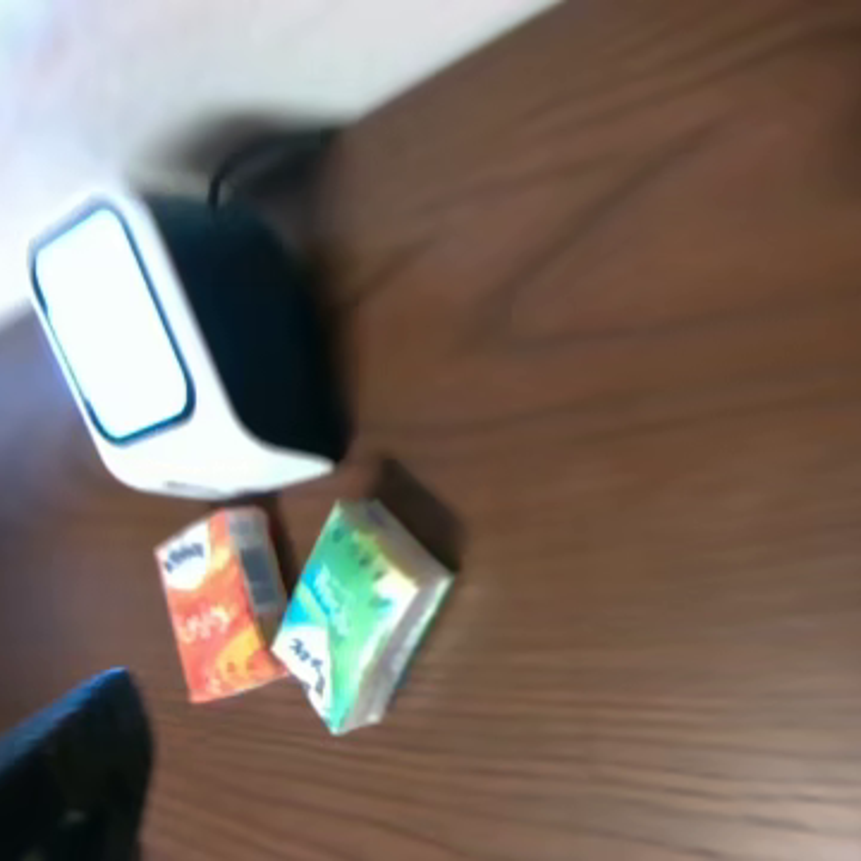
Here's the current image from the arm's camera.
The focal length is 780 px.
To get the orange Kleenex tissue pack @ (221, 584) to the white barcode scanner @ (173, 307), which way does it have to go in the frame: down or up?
up

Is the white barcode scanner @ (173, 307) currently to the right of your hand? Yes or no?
no

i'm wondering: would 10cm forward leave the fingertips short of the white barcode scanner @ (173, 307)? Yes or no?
yes

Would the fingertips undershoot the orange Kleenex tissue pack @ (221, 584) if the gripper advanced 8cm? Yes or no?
yes

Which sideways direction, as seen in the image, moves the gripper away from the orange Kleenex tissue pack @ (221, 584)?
right

